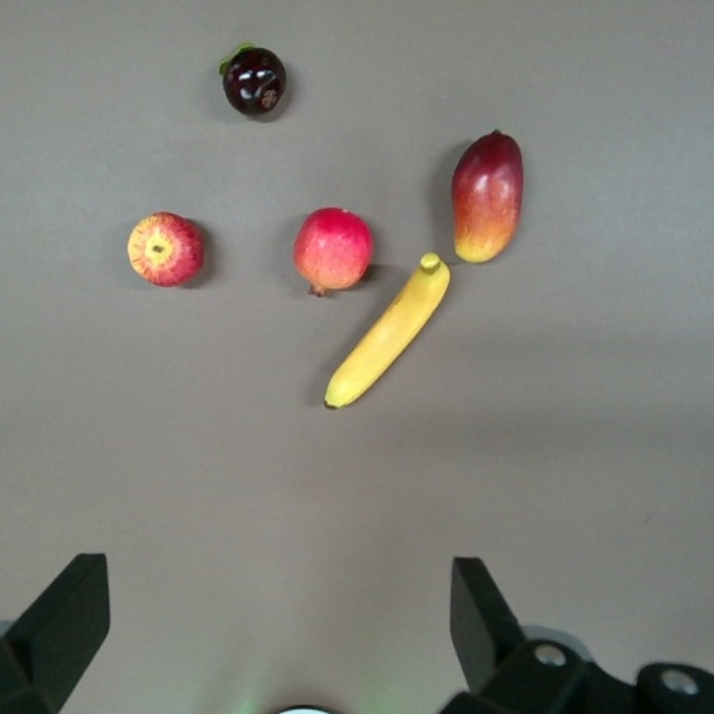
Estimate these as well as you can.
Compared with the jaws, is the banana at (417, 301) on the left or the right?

right

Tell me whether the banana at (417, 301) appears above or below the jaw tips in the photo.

above

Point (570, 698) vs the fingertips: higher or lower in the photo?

lower

